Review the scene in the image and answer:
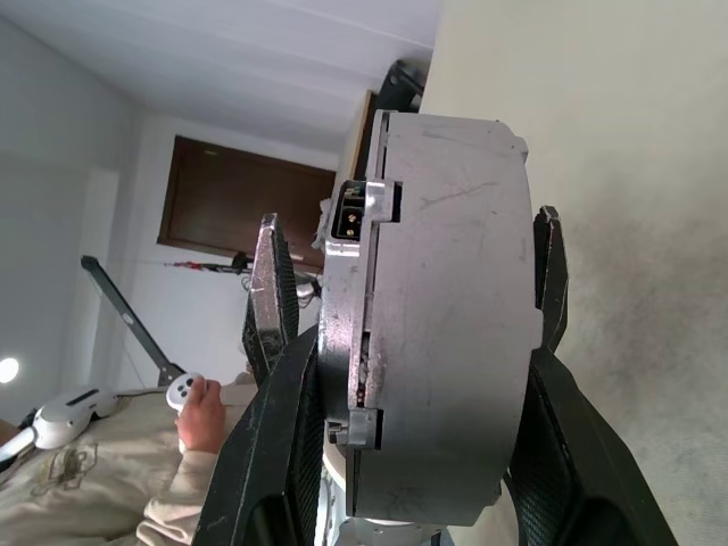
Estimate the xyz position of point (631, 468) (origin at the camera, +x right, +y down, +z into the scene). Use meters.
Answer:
(0.039, 0.028, 0.063)

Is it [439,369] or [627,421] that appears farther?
[627,421]

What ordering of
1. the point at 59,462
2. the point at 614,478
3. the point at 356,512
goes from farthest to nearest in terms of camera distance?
the point at 59,462 > the point at 356,512 > the point at 614,478

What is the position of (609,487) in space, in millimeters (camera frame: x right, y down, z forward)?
(34, 29, 60)

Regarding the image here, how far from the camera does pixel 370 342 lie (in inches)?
2.68

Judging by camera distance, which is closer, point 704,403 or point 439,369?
point 439,369

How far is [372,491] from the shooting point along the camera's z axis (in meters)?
0.08

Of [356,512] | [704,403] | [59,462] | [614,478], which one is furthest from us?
[59,462]

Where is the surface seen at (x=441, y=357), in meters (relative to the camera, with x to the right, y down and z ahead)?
(0.012, 0.013, 0.067)

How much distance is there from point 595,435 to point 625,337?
15.9 cm

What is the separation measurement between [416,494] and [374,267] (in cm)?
4.0

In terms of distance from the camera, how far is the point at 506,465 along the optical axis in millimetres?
72

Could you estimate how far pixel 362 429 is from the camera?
70 millimetres

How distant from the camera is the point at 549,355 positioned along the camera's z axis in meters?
0.08

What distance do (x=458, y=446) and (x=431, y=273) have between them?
28 mm

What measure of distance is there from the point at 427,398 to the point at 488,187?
38 millimetres

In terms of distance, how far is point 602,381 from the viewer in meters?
0.21

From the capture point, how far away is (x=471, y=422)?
0.07 m

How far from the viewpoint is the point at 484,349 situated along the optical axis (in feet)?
0.22

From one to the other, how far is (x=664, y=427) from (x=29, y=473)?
1.02 metres

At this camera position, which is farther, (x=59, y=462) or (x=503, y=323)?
(x=59, y=462)

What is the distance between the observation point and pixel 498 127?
3.53 inches
